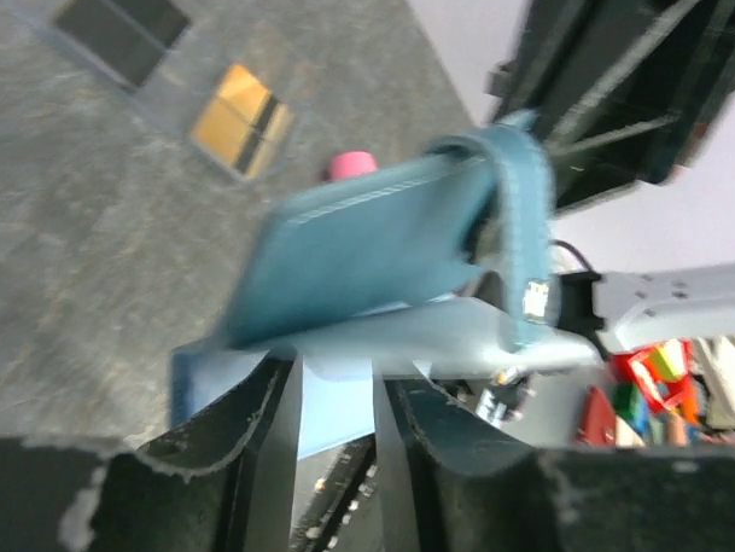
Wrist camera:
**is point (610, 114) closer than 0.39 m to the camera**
Yes

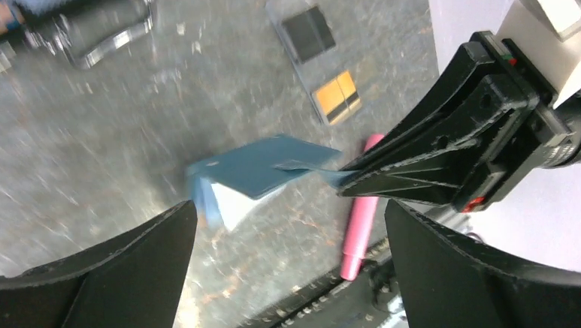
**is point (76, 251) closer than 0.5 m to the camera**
Yes

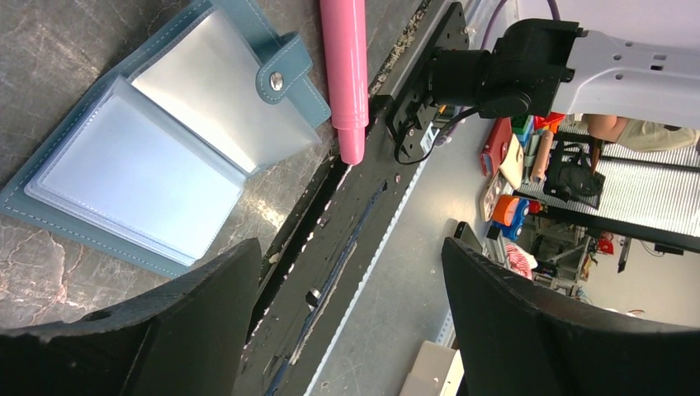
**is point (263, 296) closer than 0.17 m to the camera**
No

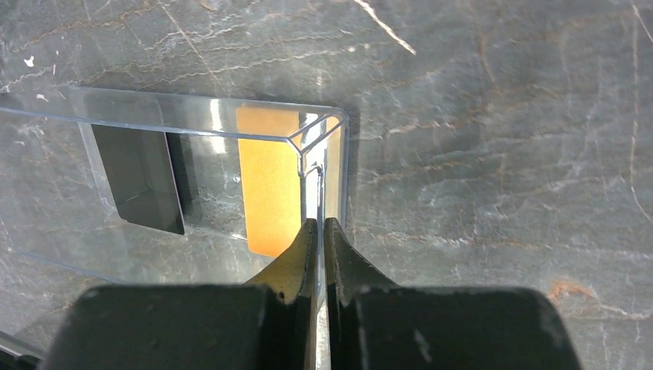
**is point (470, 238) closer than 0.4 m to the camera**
Yes

